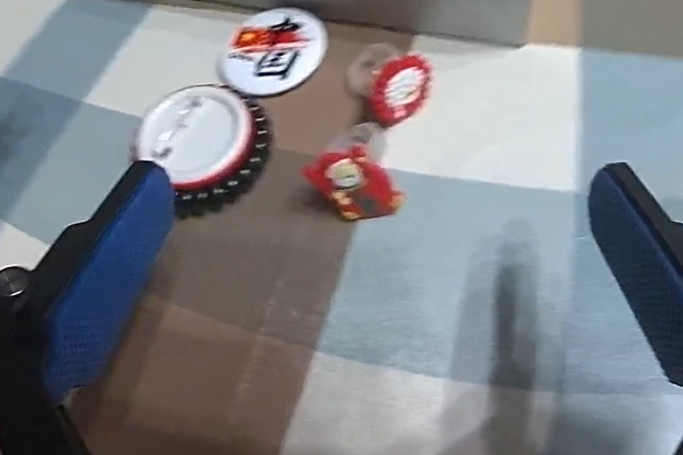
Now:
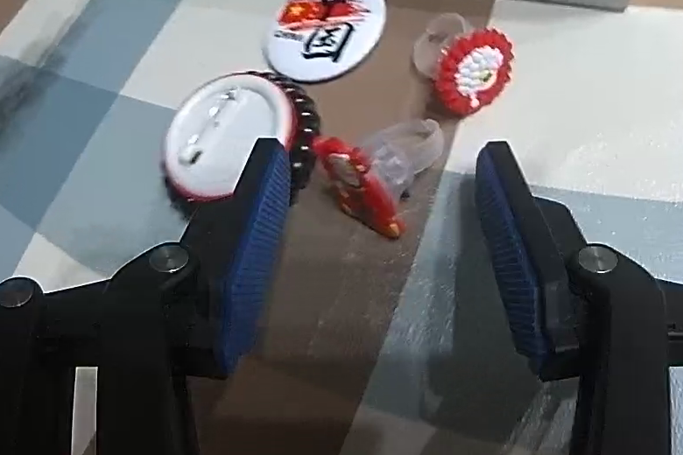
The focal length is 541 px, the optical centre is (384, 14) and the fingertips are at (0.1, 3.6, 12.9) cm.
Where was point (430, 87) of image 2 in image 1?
[362, 102]
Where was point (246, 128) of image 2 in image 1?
[209, 130]
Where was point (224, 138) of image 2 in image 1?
[190, 138]
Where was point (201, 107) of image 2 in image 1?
[170, 111]
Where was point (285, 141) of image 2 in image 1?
[243, 143]
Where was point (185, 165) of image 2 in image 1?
[157, 158]
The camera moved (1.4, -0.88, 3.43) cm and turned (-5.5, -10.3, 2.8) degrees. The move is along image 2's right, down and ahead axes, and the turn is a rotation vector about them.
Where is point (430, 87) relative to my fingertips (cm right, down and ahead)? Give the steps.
Match in image 1: (362, 102)
Lens distortion: small
With the camera's turn undone = (362, 102) rotated by (5.5, 10.3, -2.8) degrees = (463, 48)
Shift in y = 48 - 87 = -39 px
Pixels from centre = 48 - 14 = 34 px
Depth = (focal length * move down - pixels from centre * move ahead) / shift = (541 * (-0.88) - 34 * 3.43) / (-39) = (-476.08 - 116.62) / (-39) = -592.7 / (-39) = 15.2 cm
Right of the camera = (x - centre x) * depth / focal length = (430 - 384) * 15.2 / 541 = 1.3 cm
Down from the camera = (y - centre y) * depth / focal length = (87 - 14) * 15.2 / 541 = 2.1 cm
From the fingertips = (right, down, depth) - fingertips = (1.3, 2.1, 15.2) - (0.1, 3.6, 12.9) = (1.2, -1.5, 2.3) cm
Would the fingertips close on that exact spot? no
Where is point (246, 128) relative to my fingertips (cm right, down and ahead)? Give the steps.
Match in image 1: (209, 130)
Lens distortion: small
With the camera's turn undone = (209, 130) rotated by (5.5, 10.3, -2.8) degrees = (318, 79)
Shift in x = 318 - 246 = 72 px
Pixels from centre = 318 - 384 = -66 px
Depth = (focal length * move right - pixels from centre * move ahead) / shift = (541 * 1.4 - (-66) * 3.43) / 72 = (757.4 - (-226.38)) / 72 = 983.78 / 72 = 13.7 cm
Right of the camera ~ -3.6 cm
Down from the camera ~ 3.0 cm
From the fingertips = (right, down, depth) - fingertips = (-3.6, 3.0, 13.7) - (0.1, 3.6, 12.9) = (-3.7, -0.6, 0.8) cm
Would the fingertips close on that exact spot? maybe
